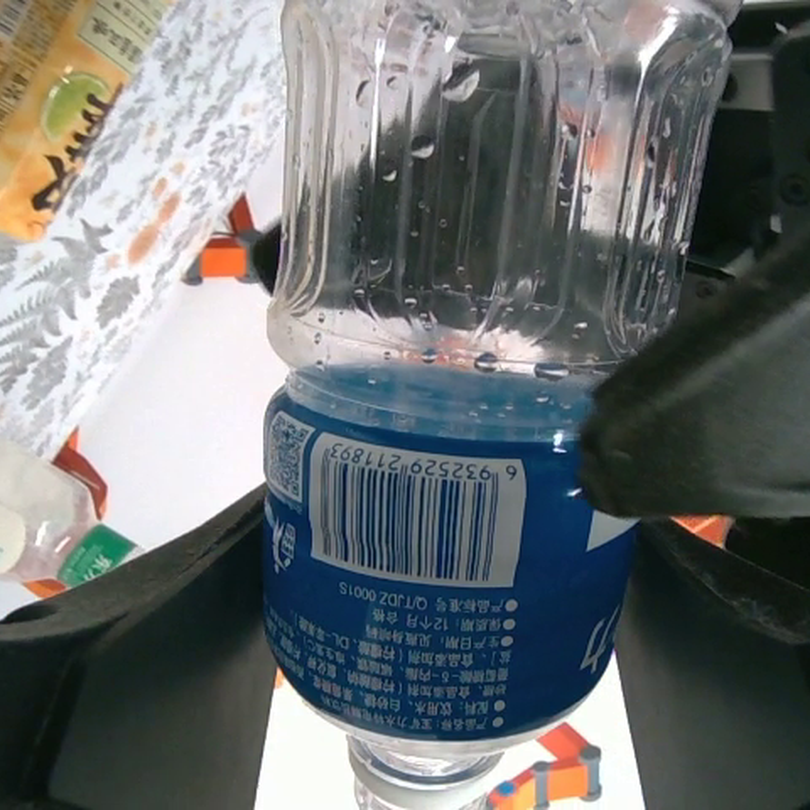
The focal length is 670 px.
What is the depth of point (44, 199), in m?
0.331
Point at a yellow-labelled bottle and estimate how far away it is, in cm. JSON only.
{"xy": [31, 102], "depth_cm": 30.5}
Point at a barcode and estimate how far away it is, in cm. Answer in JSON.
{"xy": [404, 508], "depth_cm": 8.2}
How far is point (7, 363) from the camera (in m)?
0.505
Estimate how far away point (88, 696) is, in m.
0.060
